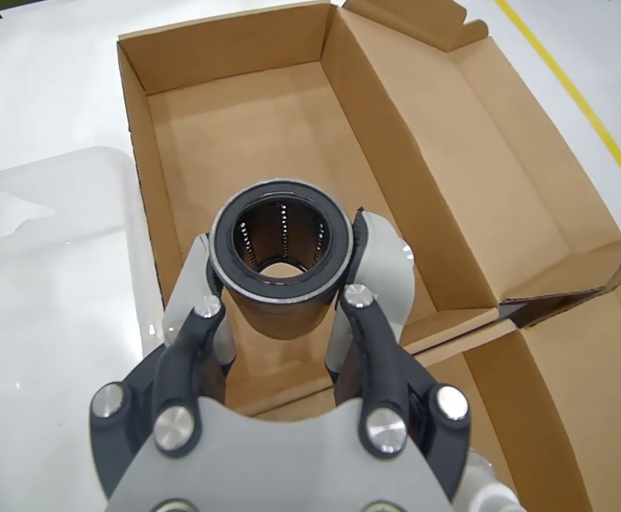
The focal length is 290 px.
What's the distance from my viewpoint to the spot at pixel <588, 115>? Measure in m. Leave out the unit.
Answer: 1.301
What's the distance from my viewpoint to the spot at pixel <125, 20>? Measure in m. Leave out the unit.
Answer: 0.305
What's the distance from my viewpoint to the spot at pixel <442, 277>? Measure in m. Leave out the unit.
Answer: 0.241
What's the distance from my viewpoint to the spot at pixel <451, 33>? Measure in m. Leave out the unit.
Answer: 0.342
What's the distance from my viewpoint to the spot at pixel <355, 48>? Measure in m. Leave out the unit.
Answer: 0.254
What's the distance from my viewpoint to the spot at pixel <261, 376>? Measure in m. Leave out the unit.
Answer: 0.229
